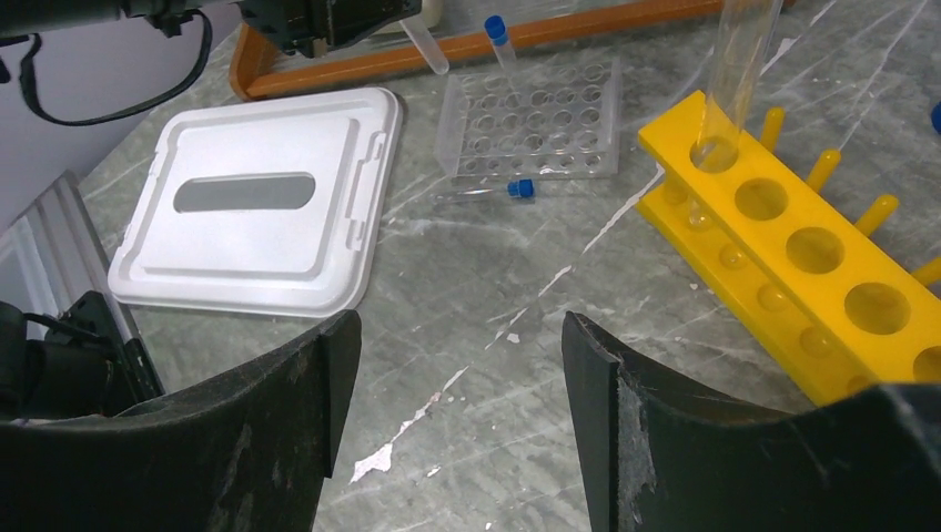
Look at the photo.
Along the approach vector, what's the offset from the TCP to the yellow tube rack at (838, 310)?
3.1 cm.
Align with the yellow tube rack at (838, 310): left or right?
Right.
